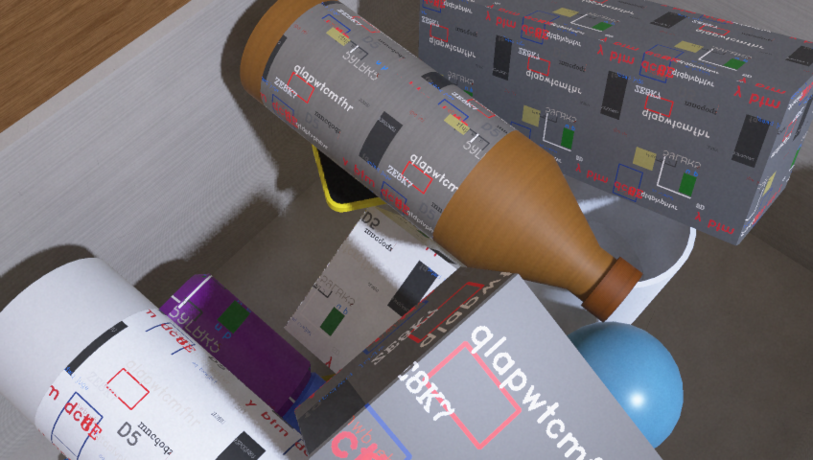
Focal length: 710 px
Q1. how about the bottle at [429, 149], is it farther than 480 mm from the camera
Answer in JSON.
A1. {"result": false}

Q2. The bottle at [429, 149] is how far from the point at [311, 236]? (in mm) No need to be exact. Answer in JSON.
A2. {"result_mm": 232}

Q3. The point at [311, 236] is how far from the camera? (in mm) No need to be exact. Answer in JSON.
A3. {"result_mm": 542}

